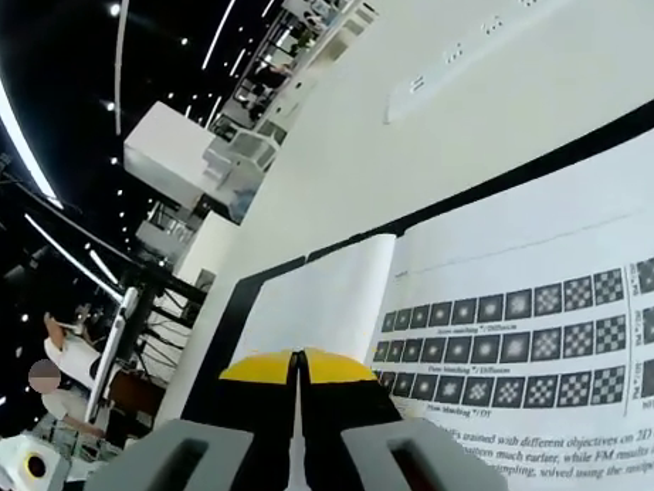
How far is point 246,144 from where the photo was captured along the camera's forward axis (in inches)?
121.19

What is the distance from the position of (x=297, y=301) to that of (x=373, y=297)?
0.083m

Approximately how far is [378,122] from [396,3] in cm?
48.5

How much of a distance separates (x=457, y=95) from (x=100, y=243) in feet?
2.295

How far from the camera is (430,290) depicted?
9.7 centimetres

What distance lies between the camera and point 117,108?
9.846 ft

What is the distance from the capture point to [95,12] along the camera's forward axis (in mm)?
1549

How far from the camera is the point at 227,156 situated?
11.214 ft

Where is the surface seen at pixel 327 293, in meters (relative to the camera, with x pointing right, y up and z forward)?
(0.000, -0.026, 0.162)

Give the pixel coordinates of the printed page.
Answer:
[565, 302]

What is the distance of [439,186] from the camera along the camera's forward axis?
140 mm

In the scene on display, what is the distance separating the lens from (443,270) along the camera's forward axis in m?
0.096

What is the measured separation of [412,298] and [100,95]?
4.186 meters

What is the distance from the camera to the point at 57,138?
2265 millimetres

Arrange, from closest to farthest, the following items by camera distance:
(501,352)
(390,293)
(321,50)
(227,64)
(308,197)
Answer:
(501,352)
(390,293)
(308,197)
(321,50)
(227,64)

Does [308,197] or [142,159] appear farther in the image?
[142,159]

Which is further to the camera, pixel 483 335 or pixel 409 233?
pixel 409 233

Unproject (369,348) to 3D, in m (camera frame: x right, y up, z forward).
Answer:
(0.017, -0.039, 0.108)
